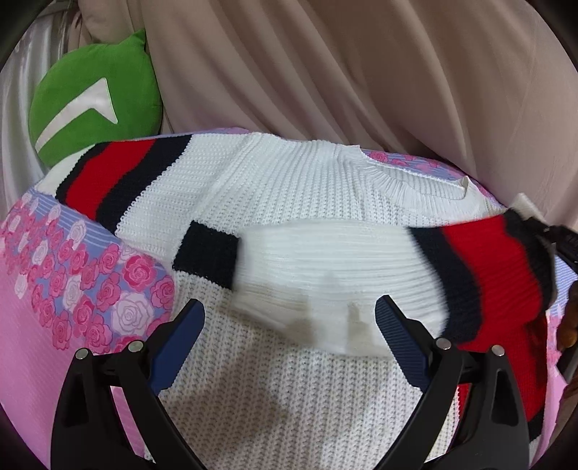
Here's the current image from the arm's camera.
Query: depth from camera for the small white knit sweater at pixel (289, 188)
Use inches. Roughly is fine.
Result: Somewhere near 8 inches.
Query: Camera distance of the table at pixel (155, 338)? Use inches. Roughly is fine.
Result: No table in view, so I can't say.
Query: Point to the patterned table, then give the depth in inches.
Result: This photo doesn't show any patterned table.
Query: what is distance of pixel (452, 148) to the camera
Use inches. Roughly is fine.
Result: Close to 9 inches.
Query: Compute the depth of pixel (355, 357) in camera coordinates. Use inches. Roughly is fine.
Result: It's roughly 5 inches from the lens.
